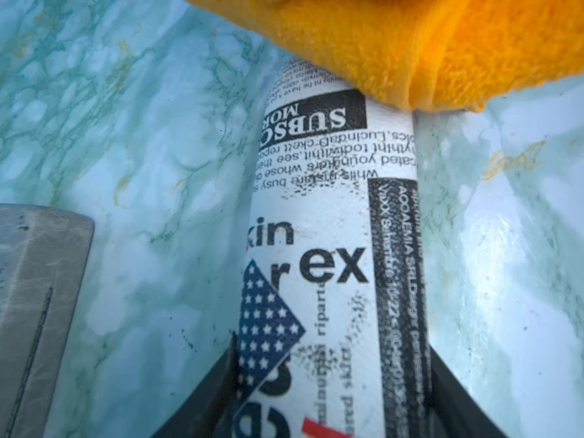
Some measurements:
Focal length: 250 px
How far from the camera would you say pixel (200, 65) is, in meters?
0.199 meters

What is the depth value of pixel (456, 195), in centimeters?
13.3 centimeters

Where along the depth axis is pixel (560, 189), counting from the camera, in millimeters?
119 millimeters

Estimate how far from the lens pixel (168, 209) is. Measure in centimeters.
17.7 centimeters

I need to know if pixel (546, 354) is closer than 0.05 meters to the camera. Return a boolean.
false

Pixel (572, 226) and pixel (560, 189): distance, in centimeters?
2.0 centimeters

